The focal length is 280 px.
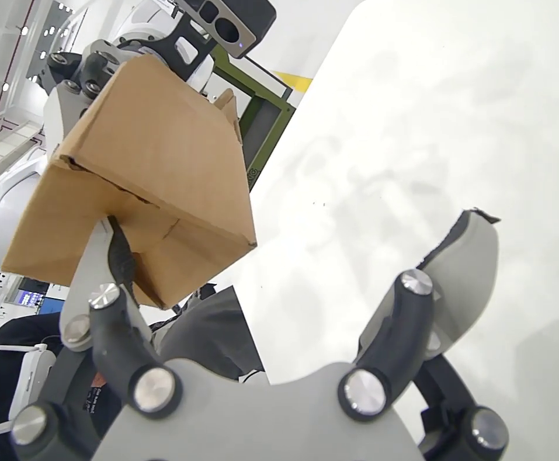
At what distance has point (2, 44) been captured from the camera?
4145mm

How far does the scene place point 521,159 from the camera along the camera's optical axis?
0.766 ft

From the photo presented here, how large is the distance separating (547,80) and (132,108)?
13.29 inches

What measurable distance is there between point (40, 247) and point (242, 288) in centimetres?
45.6

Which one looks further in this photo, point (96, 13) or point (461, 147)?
point (96, 13)

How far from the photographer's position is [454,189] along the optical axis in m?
0.28

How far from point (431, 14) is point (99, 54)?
410 millimetres

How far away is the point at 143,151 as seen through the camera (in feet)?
0.36

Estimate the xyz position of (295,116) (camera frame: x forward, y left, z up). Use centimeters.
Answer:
(54.8, -3.0, 23.3)

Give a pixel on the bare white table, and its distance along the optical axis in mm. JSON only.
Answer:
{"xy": [492, 106], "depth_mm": 259}

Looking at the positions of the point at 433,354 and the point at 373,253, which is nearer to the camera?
the point at 433,354

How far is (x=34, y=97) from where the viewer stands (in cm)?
483.7

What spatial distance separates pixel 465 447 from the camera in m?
0.06

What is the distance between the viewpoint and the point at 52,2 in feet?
13.98

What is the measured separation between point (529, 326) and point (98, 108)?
0.31 m

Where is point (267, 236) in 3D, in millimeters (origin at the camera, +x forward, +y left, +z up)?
(529, 25, -10)

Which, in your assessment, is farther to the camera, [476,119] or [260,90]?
[260,90]

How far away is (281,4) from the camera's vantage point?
225.4cm

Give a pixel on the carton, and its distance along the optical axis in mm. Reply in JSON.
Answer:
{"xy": [159, 165], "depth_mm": 113}
